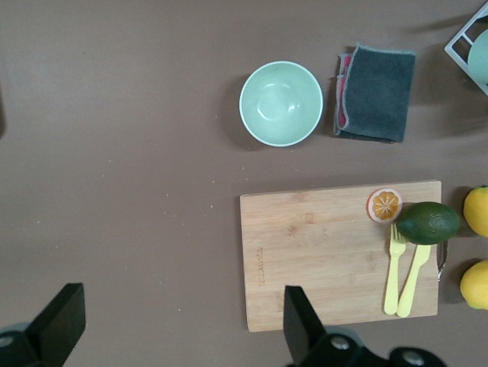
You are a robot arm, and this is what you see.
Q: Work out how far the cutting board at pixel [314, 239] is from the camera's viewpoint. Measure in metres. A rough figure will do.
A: Maybe 0.55 metres.
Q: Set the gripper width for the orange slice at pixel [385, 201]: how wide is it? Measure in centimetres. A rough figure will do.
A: Just about 6 centimetres.
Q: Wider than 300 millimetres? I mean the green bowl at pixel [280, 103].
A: no
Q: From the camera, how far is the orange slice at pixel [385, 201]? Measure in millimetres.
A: Approximately 542 millimetres.
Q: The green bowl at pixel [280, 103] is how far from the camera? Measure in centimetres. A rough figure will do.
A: Somewhere near 52 centimetres.
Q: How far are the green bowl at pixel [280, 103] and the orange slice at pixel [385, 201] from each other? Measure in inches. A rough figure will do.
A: Estimated: 9 inches.
